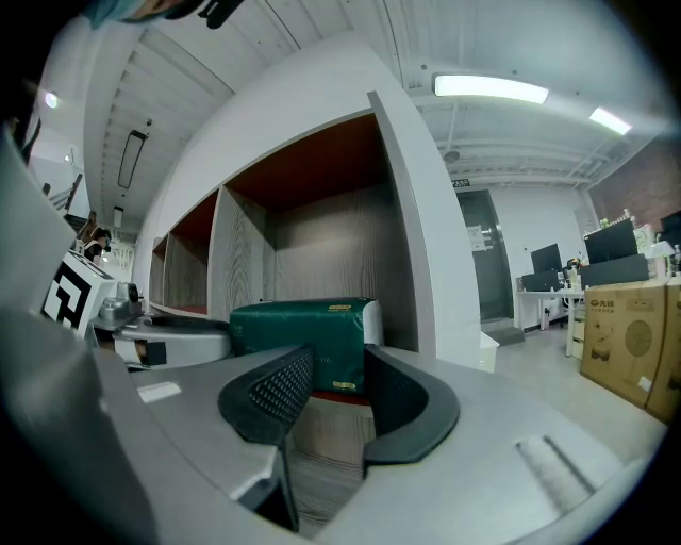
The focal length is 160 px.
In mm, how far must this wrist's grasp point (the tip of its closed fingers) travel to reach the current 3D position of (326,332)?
9

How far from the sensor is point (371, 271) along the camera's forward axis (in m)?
0.244

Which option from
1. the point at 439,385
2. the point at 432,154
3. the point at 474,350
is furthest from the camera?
the point at 432,154

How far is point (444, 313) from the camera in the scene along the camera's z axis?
0.197 meters

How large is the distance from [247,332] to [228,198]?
0.219 m

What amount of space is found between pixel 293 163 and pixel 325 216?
0.367 ft

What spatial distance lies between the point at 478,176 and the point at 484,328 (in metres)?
2.726

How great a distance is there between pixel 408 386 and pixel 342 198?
288mm

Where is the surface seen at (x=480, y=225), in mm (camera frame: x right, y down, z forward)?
(2535, -792, 2349)

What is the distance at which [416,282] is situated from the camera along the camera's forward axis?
0.098 metres

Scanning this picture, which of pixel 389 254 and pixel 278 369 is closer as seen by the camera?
pixel 278 369

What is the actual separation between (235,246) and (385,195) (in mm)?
261

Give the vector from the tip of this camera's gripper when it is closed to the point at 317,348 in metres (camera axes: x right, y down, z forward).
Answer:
(-0.011, 0.006, 0.003)

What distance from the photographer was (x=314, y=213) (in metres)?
0.298

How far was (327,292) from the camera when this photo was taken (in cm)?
26.6

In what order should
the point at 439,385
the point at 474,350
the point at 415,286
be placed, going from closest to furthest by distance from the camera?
the point at 439,385 < the point at 415,286 < the point at 474,350

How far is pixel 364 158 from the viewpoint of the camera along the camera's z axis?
0.196 meters

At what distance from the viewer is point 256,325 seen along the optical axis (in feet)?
0.420

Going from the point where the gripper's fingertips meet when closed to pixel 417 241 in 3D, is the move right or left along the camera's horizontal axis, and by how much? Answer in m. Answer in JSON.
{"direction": "right", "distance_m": 0.058}

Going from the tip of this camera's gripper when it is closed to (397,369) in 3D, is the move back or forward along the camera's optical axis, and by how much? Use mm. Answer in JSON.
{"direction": "back", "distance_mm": 37}

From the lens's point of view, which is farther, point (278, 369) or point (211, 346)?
point (211, 346)

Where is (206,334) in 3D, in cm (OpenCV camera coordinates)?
(-11.6, 5.7, 10.8)

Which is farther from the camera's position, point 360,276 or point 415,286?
point 360,276

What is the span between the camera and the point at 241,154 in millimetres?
412

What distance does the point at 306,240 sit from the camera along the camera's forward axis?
0.970ft

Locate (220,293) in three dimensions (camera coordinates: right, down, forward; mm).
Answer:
(-174, 36, 197)

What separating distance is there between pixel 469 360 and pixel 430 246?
0.176 m
